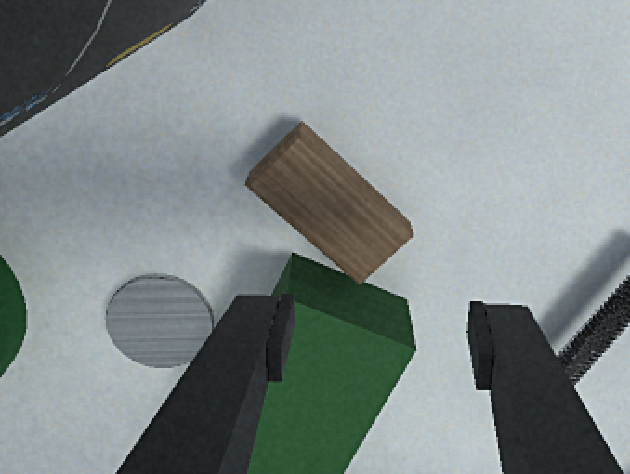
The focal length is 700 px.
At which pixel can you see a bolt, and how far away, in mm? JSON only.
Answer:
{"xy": [616, 313], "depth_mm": 154}

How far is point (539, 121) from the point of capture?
0.489 feet

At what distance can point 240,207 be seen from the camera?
160 millimetres

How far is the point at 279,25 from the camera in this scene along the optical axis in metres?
0.143

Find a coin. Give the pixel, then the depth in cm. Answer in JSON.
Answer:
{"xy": [158, 320], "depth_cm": 17.0}

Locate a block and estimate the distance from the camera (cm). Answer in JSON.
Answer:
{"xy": [329, 203], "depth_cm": 14.8}

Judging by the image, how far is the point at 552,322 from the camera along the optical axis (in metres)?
0.170

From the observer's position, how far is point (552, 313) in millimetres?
169

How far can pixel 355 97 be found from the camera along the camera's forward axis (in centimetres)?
14.8

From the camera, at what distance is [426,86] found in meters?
0.147

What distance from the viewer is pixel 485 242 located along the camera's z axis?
6.36 inches
